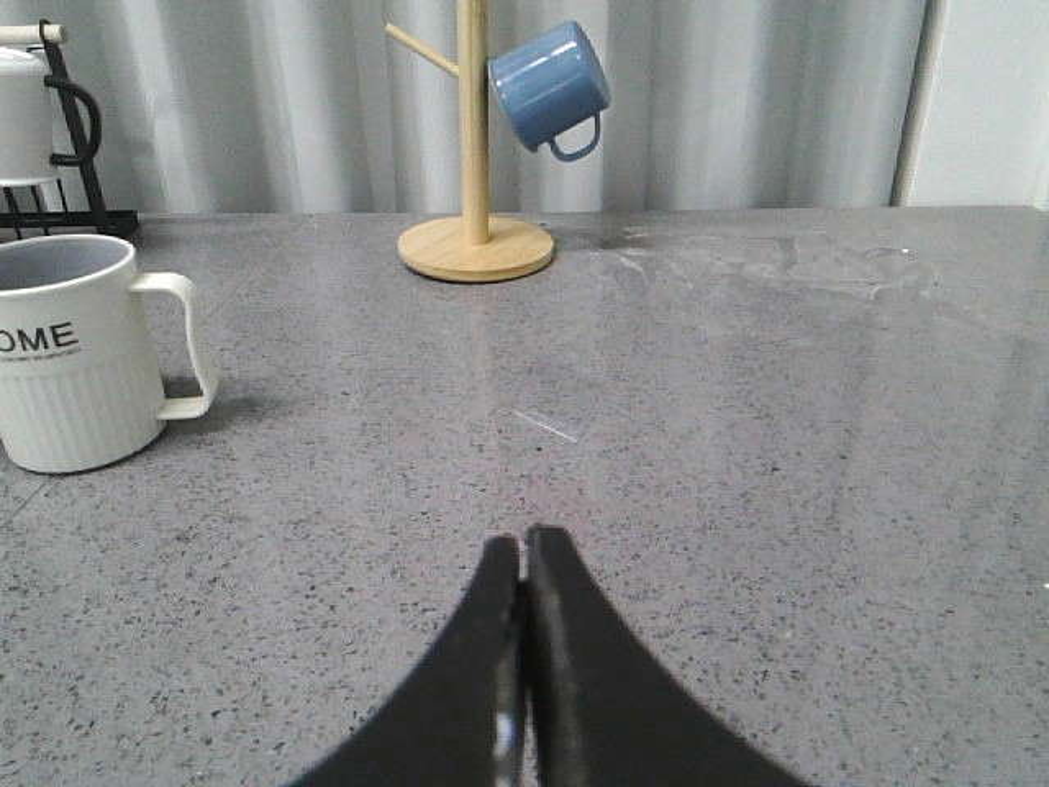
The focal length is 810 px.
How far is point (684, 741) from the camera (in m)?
0.065
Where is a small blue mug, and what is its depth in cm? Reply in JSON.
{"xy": [548, 86], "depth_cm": 56.4}
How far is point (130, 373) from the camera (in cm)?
39.3
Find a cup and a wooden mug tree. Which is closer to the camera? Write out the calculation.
Cup: at (74, 353), depth ~ 36.8 cm
Wooden mug tree: at (476, 245), depth ~ 64.9 cm
Depths: 36.8 < 64.9
Answer: cup
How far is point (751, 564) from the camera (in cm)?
32.9
